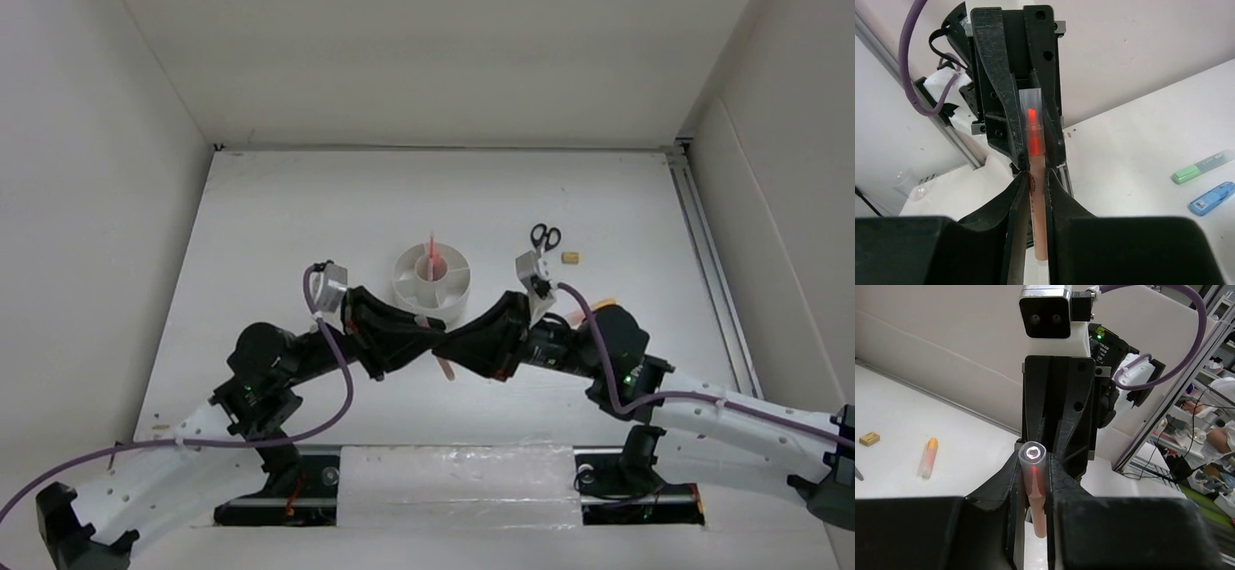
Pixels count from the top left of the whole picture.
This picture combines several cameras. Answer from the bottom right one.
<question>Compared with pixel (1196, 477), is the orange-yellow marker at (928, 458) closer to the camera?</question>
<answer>Yes.</answer>
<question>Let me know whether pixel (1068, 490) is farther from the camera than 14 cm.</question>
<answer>No.</answer>
